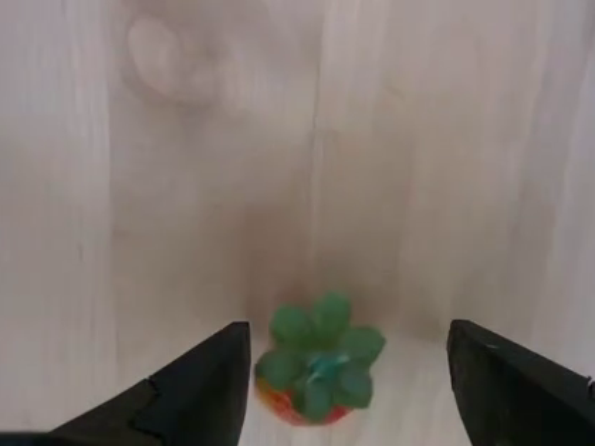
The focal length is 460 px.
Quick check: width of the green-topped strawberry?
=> 2.3cm.
